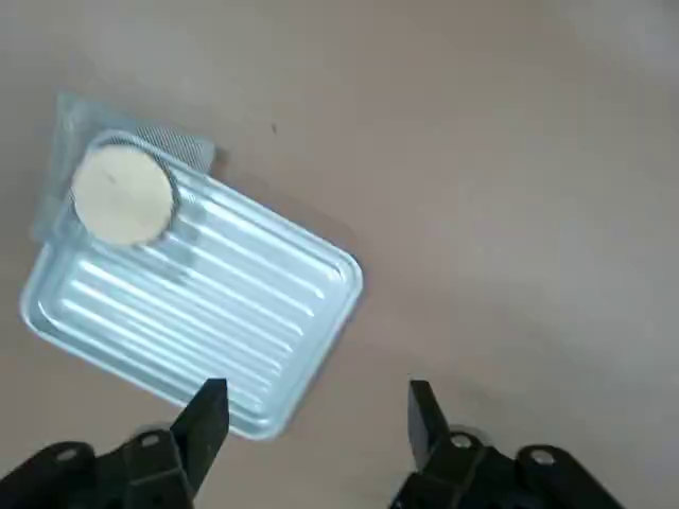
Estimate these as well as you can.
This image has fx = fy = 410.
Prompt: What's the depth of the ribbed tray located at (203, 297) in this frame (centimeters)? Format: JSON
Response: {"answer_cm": 37.2}

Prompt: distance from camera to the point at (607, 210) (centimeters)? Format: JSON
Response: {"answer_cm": 36.5}

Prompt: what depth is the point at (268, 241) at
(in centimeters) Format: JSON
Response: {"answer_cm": 36.4}

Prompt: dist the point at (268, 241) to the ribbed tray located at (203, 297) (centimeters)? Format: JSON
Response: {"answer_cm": 8.0}

